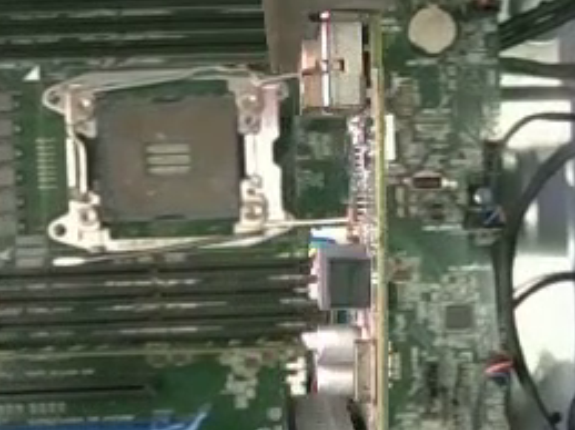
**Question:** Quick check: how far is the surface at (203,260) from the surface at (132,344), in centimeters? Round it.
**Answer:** about 5 cm

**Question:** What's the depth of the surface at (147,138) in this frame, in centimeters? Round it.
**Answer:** about 37 cm

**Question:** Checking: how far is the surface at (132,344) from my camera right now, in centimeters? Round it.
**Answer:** about 37 cm

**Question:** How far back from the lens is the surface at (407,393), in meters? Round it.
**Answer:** about 0.37 m

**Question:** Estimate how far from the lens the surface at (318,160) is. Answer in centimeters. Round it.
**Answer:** about 38 cm

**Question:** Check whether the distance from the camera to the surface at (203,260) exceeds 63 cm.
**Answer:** no

